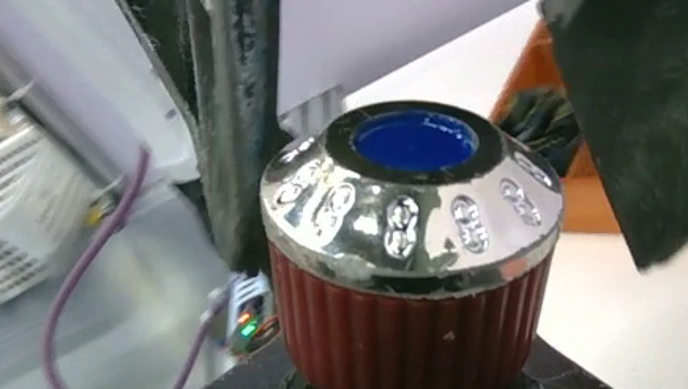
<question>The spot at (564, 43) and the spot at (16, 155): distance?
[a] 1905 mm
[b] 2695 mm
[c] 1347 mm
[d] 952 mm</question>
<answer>d</answer>
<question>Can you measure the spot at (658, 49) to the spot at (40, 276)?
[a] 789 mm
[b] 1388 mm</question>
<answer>a</answer>
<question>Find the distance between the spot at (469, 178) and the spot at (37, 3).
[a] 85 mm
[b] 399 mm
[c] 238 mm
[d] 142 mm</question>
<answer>b</answer>
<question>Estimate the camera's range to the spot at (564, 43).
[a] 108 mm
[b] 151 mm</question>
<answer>b</answer>
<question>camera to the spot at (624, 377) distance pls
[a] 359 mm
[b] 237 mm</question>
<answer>a</answer>
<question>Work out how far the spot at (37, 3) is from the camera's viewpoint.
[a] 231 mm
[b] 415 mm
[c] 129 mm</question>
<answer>b</answer>
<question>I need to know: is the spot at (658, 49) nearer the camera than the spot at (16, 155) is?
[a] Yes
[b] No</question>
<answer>a</answer>
